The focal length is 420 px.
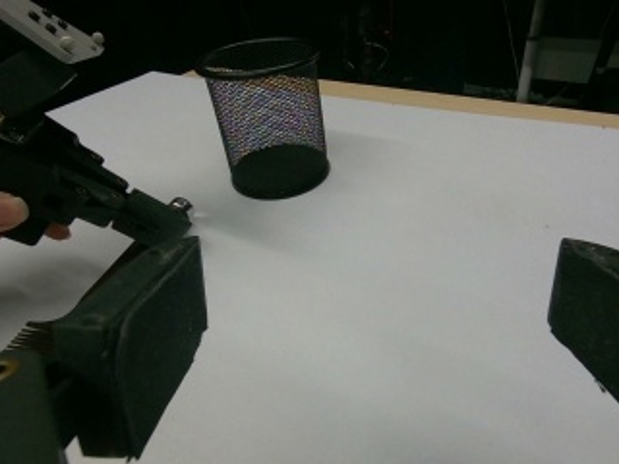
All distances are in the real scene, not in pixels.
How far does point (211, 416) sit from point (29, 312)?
0.147 metres

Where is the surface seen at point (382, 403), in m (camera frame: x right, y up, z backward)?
(0.033, -0.077, -0.187)

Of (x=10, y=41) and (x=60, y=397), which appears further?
(x=10, y=41)

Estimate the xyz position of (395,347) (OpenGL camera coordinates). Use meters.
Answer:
(0.044, -0.058, -0.210)

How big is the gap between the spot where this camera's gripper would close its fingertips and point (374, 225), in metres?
0.181

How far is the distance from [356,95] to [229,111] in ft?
0.908

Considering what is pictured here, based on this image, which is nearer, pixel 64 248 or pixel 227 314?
pixel 227 314

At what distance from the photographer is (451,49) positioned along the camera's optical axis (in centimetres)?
171.2

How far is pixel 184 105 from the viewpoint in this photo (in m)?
0.518

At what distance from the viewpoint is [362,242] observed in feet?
0.908

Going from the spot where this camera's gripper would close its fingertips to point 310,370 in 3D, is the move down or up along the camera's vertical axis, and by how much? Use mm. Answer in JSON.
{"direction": "down", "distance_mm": 61}

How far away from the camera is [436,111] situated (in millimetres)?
421

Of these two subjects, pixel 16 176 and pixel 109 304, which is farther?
pixel 16 176

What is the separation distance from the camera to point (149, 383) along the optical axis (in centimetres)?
7.3

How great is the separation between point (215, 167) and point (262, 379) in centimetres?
23.0

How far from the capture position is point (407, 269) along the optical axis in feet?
0.823

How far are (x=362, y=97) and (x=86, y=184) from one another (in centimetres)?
37.0

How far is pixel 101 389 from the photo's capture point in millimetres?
64

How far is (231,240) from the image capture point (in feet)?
0.973

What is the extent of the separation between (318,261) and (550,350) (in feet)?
0.453

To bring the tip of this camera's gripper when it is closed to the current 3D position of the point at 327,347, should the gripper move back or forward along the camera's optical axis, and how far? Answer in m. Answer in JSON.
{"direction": "forward", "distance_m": 0.104}

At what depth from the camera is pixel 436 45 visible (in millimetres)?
1782

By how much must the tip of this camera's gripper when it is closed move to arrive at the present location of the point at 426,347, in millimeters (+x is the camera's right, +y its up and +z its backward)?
(42, -51, -96)

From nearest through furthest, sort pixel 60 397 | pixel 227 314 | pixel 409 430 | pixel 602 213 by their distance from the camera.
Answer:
pixel 60 397
pixel 409 430
pixel 227 314
pixel 602 213

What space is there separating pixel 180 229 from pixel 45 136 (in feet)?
0.285

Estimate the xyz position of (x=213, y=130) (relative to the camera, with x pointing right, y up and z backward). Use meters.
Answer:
(-0.100, 0.107, -0.450)

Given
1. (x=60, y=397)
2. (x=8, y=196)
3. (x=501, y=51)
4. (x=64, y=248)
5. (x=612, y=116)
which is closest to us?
(x=60, y=397)
